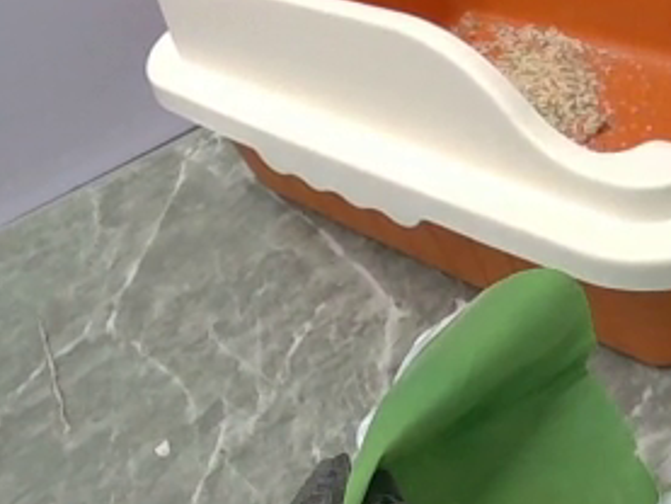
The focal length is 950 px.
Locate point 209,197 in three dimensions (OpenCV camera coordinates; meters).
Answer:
(-0.084, -0.035, 0.659)

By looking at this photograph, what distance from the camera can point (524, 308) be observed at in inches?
5.76

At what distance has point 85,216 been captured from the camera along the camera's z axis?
686mm

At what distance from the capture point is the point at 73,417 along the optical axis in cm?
54.0

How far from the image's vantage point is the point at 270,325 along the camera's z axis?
0.548 metres

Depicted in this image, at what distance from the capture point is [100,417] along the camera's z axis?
21.03 inches

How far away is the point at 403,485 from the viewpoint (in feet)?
0.456

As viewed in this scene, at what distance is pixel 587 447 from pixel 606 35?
20.45 inches

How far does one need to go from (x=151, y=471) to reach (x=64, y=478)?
0.172ft

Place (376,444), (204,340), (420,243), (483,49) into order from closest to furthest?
1. (376,444)
2. (420,243)
3. (204,340)
4. (483,49)

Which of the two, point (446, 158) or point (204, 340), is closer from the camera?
point (446, 158)

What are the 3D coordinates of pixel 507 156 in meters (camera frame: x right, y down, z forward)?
(0.070, -0.038, 0.389)

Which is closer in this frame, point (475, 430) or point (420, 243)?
point (475, 430)

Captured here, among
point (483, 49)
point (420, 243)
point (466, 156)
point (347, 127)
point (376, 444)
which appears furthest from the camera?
point (483, 49)

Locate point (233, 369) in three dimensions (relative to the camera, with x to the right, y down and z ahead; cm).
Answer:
(-5.6, 6.6, 53.0)

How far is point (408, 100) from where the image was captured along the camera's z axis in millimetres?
420

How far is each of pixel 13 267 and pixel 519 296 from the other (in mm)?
576

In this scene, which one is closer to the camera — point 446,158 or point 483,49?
point 446,158

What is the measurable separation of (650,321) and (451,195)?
4.14 inches

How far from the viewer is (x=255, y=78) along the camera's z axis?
505 mm

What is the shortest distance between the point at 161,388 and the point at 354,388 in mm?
117

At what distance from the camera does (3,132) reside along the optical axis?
0.693m

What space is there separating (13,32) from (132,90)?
89mm
